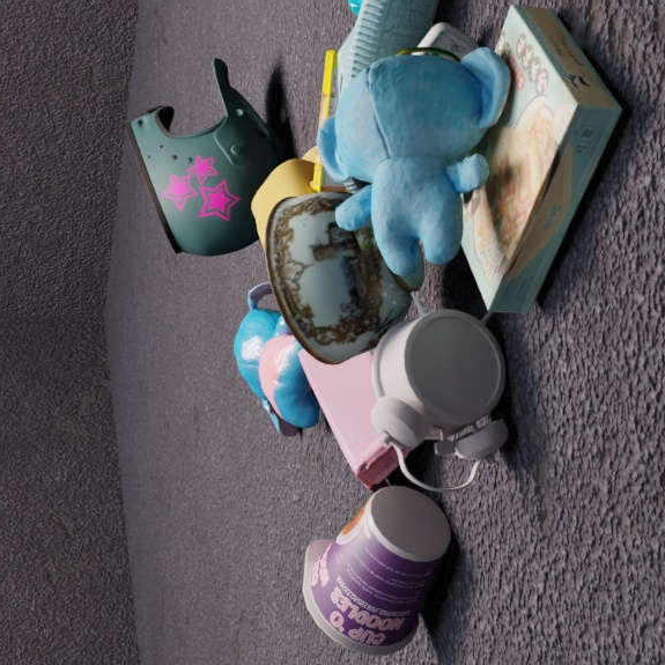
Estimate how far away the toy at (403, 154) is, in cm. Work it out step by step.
Endpoints: (414, 53), (414, 289)
Physical size ≈ 18.6 cm
Apparent size = 289 − 53 = 236 px
Focal length ≈ 1060 px
Distance = focal length × physical size / apparent size = 1060 × 18.6 / 236 = 83.5 cm
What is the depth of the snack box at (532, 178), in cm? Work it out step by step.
Endpoints: (553, 11), (497, 313)
Physical size ≈ 23.7 cm
Apparent size = √((553 − 497)² + (313 − 11)²) = 307 px
Distance = focal length × physical size / apparent size = 1060 × 23.7 / 307 = 81.8 cm
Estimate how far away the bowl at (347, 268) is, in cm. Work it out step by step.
Endpoints: (284, 200), (372, 348)
Physical size ≈ 15.2 cm
Apparent size = √((372 − 284)² + (348 − 200)²) = 172 px
Distance = focal length × physical size / apparent size = 1060 × 15.2 / 172 = 93.7 cm
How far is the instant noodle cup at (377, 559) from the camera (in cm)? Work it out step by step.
Endpoints: (383, 487), (383, 655)
Physical size ≈ 15.9 cm
Apparent size = 655 − 487 = 168 px
Distance = focal length × physical size / apparent size = 1060 × 15.9 / 168 = 100.3 cm
